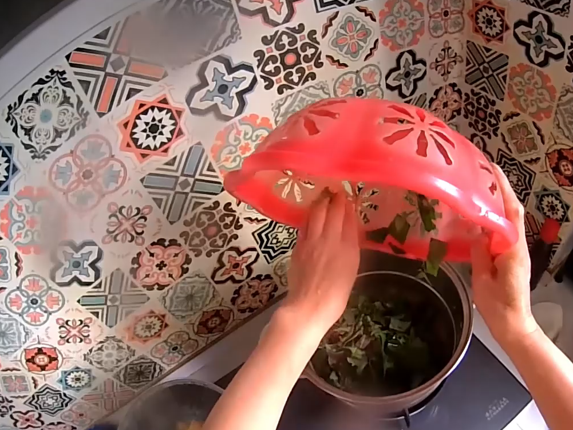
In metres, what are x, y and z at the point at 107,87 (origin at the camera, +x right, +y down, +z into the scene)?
(-0.216, -0.158, 0.365)

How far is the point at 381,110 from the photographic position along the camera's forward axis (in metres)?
0.226

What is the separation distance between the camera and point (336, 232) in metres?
0.357

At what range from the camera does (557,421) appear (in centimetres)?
19.9

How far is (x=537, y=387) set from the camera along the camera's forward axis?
0.730 ft

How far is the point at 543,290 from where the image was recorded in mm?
588

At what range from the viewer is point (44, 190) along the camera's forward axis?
384 mm

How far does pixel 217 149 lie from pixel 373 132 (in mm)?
317

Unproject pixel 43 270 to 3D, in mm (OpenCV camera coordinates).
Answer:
(-366, 62, 429)

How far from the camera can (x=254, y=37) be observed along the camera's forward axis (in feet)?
1.376

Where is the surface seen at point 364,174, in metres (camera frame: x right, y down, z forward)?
(0.044, -0.024, 0.198)

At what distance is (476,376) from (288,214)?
1.494 feet

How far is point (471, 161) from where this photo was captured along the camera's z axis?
0.718 feet

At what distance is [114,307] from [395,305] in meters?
0.477

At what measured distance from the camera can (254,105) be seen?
479mm
